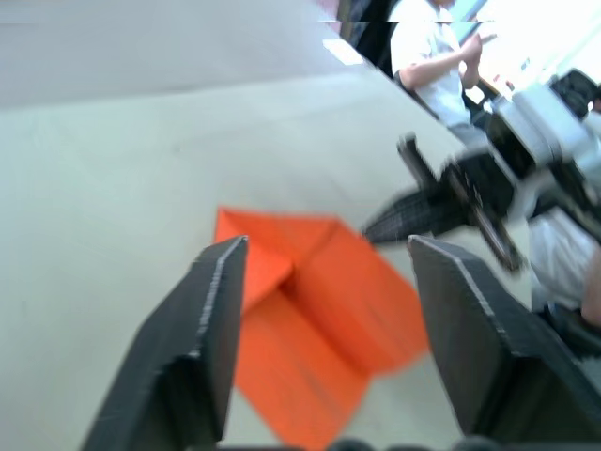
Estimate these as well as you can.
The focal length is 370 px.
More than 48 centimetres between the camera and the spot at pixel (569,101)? no
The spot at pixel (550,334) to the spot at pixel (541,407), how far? 1.2 centimetres
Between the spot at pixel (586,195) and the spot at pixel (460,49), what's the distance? 103.8 centimetres
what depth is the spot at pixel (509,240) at 22.3 centimetres
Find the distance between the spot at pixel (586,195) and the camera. 19.4 centimetres
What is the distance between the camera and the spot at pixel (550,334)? 6.4 centimetres
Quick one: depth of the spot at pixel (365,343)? 19.9 centimetres
